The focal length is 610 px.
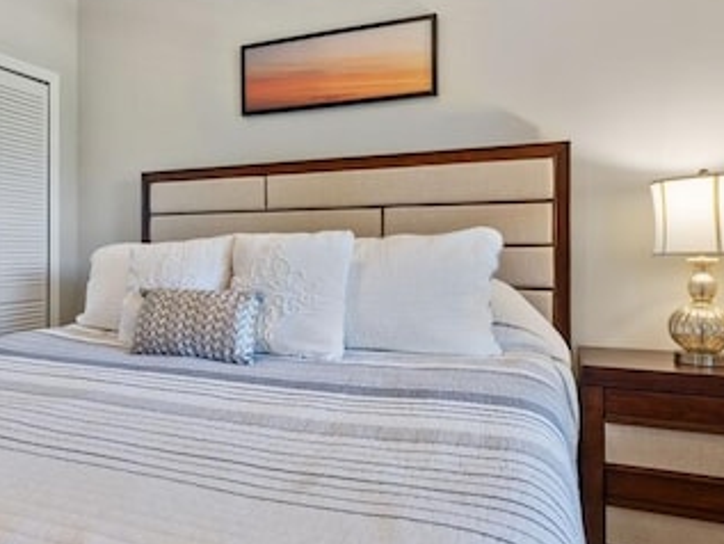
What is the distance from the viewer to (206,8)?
2.88 meters

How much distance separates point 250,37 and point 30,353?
5.78 feet

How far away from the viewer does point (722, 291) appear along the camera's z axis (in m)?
2.34

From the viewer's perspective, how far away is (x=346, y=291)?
207 centimetres

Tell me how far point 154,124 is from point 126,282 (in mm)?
1048

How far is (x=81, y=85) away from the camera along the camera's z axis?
10.3 ft

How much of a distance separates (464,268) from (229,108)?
1.49 metres

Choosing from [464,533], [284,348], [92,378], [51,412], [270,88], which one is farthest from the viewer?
[270,88]

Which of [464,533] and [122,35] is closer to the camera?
[464,533]

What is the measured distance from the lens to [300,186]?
105 inches

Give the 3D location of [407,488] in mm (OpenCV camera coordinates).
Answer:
(57, 310, 930)

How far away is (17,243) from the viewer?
2808 mm

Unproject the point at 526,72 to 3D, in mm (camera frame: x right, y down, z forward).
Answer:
(619, -787, 2474)

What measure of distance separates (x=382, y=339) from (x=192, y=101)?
166cm

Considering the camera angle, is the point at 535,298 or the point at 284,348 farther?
the point at 535,298

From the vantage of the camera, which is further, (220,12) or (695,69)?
(220,12)

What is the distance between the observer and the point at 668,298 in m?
2.38

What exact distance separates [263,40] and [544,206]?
1.46 meters

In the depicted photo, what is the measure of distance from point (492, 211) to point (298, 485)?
67.7 inches

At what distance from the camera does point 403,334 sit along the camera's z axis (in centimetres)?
204

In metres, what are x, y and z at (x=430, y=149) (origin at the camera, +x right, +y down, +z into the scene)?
(0.26, -0.52, 2.60)

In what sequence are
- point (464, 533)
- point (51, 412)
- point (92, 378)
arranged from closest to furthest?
point (464, 533) < point (51, 412) < point (92, 378)

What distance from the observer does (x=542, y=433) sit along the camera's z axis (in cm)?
128
